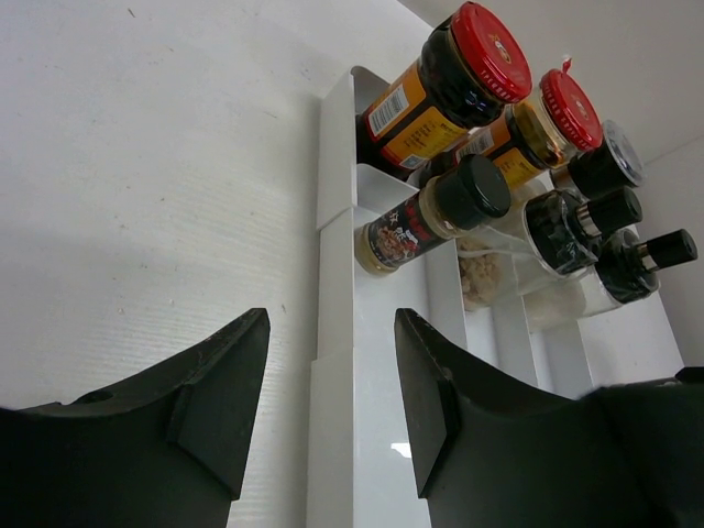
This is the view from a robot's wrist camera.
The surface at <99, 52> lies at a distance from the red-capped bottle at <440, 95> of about 20.4 centimeters.
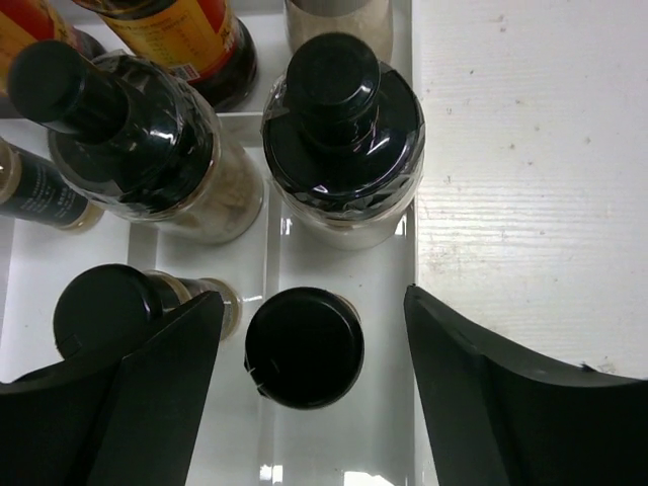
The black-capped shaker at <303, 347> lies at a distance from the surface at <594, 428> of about 9.4 centimeters.
